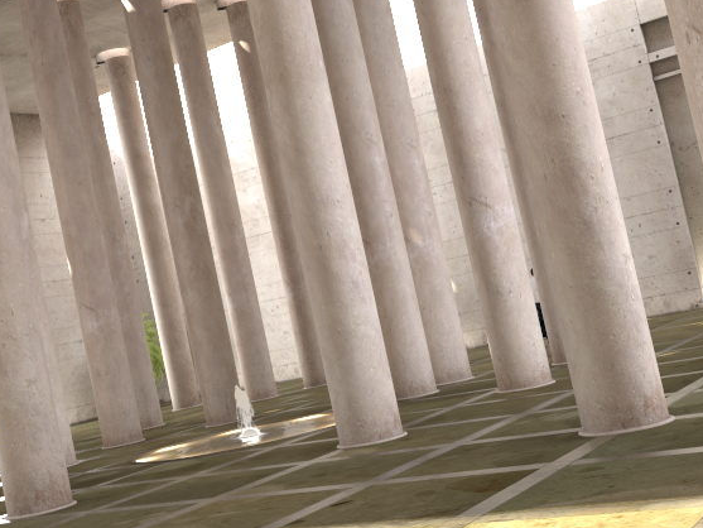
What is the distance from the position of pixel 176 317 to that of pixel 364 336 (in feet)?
61.0

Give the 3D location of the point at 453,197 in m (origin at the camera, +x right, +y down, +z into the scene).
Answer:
(2.88, -1.88, 32.16)

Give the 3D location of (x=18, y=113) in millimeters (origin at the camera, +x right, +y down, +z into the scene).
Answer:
(-11114, -5041, 36547)

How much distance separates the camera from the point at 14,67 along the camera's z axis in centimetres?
3126

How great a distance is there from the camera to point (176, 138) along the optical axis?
2222 cm

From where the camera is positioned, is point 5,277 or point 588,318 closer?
point 588,318

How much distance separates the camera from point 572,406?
13427 millimetres

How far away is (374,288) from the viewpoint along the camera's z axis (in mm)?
19476

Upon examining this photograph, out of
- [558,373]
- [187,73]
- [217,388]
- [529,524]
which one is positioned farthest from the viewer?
[187,73]

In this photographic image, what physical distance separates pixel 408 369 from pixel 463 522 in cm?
1148

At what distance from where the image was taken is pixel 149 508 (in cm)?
1167

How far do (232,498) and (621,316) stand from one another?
4166 millimetres

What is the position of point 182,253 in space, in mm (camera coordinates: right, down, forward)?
(-3369, -213, 22103)

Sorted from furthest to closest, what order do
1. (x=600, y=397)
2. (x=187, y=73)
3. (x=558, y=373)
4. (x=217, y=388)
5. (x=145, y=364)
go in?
(x=187, y=73), (x=145, y=364), (x=217, y=388), (x=558, y=373), (x=600, y=397)

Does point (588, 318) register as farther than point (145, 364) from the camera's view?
No

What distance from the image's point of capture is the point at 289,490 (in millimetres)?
10964

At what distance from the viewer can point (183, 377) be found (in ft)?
103

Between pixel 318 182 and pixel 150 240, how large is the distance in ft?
61.0

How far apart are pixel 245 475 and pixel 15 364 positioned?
10.1 feet

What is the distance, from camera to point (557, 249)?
10.7 meters

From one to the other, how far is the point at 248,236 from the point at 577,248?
25.9 metres

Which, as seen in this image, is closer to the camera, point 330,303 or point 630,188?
point 330,303

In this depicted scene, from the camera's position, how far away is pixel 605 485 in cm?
814
